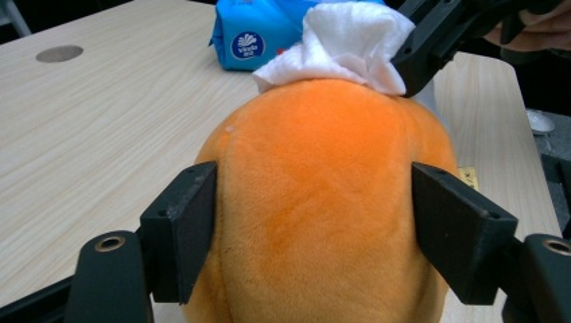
Input: Which would the camera see as farther away: the point at (x=178, y=62) or the point at (x=494, y=128)?
Output: point at (x=178, y=62)
Input: Find out if the point at (x=54, y=139) is farther than 16 centimetres from the camera
Output: yes
Input: Is the gap between the camera and the point at (x=403, y=24) smaller than 6 centimetres?
Output: no
Input: Hey, which is nearer the camera, the point at (x=388, y=237) or the point at (x=391, y=97)?
Output: point at (x=388, y=237)
Input: please estimate depth for the point at (x=500, y=195)
Use cm. Just the number.
Output: 21.2
